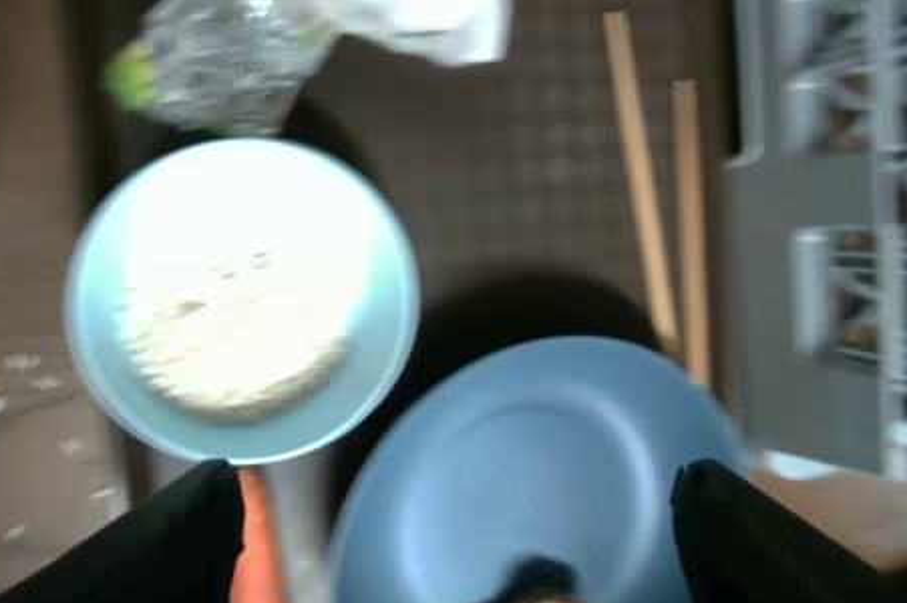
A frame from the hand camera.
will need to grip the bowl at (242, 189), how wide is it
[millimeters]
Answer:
Around 121 millimeters across.
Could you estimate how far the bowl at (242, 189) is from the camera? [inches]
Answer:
Depth: 9.9 inches.
